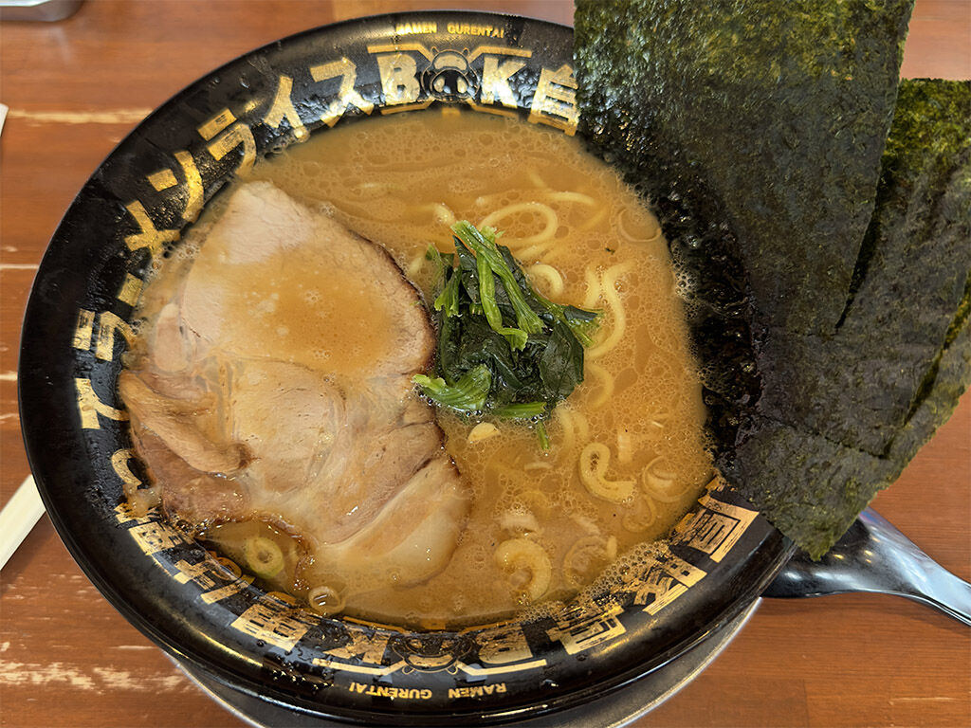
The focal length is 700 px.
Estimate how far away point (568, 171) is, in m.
0.234
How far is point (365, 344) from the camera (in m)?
0.206
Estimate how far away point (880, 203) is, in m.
0.165
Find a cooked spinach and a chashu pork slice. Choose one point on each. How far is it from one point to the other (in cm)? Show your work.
Cooked spinach: at (500, 335), depth ≈ 20.2 cm
Chashu pork slice: at (300, 395), depth ≈ 19.7 cm
Offset across the image ≈ 5.9 cm
Depth offset = 20.2 - 19.7 = 0.5 cm
Distance = √(offset across the image² + depth offset²) = √(5.9² + 0.5²) = 5.9 cm
